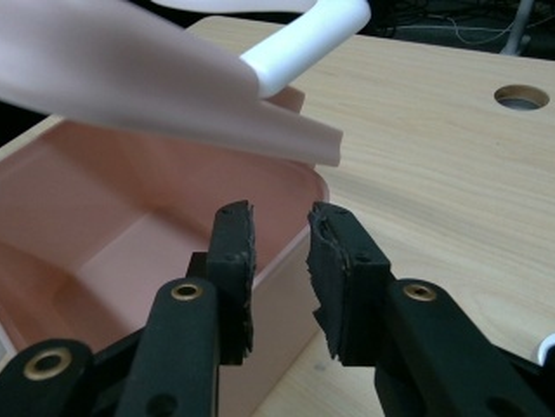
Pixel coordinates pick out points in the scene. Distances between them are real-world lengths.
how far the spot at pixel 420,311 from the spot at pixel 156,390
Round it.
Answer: 4 cm
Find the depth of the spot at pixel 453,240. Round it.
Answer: 31 cm
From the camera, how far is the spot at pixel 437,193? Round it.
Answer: 35 cm
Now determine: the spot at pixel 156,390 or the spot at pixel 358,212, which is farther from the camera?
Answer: the spot at pixel 358,212
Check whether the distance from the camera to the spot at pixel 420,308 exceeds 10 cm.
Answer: no
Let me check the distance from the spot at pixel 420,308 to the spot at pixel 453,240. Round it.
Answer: 27 cm
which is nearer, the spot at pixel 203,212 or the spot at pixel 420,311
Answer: the spot at pixel 420,311
